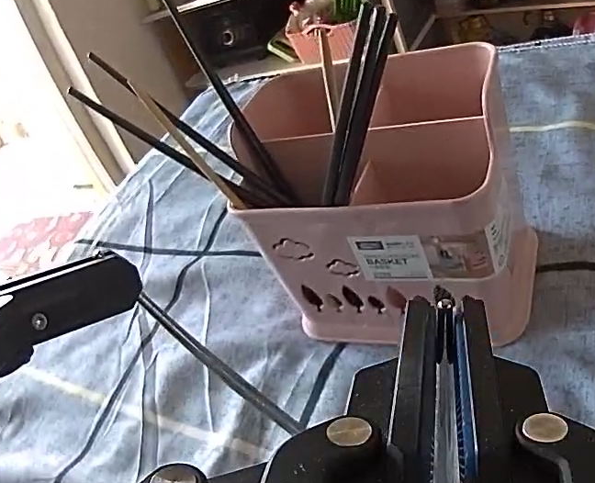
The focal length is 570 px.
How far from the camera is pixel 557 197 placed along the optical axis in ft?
1.175

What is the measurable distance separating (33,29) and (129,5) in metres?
0.307

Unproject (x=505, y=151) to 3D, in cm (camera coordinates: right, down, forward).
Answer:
(10.8, -4.6, 27.9)

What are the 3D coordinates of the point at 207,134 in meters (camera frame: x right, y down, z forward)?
(-0.110, -0.124, 0.664)

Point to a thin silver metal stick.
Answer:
(214, 361)

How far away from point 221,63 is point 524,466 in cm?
174.4

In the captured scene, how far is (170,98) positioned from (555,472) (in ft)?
5.799

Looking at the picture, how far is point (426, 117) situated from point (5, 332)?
0.828ft

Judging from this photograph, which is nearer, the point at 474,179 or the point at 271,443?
the point at 474,179

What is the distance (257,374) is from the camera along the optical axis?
0.360 metres

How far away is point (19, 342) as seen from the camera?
0.152 metres

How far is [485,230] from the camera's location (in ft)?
0.832

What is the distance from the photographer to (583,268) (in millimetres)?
309

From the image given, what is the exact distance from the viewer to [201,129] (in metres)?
0.681

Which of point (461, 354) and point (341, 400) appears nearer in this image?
point (461, 354)

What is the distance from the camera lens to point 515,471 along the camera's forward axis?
73mm

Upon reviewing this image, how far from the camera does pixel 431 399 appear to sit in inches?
3.54

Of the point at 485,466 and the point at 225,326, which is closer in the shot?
the point at 485,466
